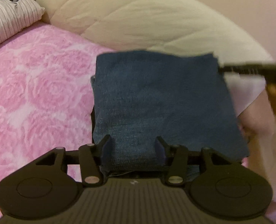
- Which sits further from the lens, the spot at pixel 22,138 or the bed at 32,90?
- The bed at 32,90
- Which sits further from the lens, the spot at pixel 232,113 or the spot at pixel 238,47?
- The spot at pixel 238,47
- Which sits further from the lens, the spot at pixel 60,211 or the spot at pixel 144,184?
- The spot at pixel 144,184
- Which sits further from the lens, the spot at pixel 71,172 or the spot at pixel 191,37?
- The spot at pixel 191,37
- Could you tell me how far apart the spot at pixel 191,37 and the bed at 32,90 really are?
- 43.3 centimeters
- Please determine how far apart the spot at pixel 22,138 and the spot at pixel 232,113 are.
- 43.9 centimeters
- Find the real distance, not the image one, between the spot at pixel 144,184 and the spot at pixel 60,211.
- 4.1 centimeters
